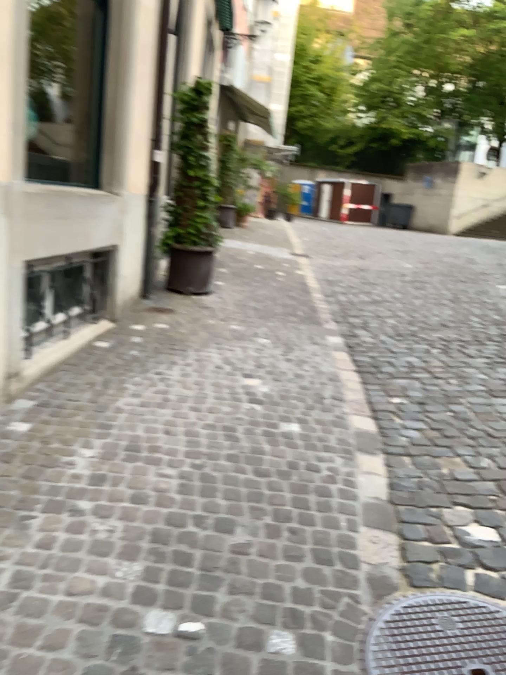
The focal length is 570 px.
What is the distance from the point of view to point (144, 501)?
7.86 ft

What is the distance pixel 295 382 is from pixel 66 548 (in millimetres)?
2156

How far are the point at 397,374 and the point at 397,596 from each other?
2.38 metres

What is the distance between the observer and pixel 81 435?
9.35ft

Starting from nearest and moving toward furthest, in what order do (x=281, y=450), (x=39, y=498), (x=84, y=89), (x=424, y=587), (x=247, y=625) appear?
1. (x=247, y=625)
2. (x=424, y=587)
3. (x=39, y=498)
4. (x=281, y=450)
5. (x=84, y=89)

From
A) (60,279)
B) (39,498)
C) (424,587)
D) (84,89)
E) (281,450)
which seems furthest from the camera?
(84,89)

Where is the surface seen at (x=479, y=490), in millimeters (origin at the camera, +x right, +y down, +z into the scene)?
(1091, 749, 2738)

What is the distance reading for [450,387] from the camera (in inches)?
159

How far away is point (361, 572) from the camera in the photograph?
215cm

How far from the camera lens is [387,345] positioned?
16.3 feet

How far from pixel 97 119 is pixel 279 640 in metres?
3.99

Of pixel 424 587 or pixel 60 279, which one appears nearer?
pixel 424 587

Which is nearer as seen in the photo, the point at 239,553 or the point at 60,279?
the point at 239,553

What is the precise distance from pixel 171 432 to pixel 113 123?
2.58 m

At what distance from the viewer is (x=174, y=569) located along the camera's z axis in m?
2.03

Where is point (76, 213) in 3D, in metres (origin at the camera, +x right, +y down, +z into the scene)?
(-1.14, -0.78, 3.64)

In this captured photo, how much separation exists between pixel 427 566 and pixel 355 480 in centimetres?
62

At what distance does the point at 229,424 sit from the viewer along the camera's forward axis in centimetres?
318

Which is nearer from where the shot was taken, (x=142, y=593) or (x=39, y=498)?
(x=142, y=593)

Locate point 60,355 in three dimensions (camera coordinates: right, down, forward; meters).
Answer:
(-1.30, 0.14, 3.82)

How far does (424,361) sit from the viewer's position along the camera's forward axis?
4590mm

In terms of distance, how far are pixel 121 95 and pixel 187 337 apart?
6.29 feet

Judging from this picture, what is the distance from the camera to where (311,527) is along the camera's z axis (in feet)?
7.79
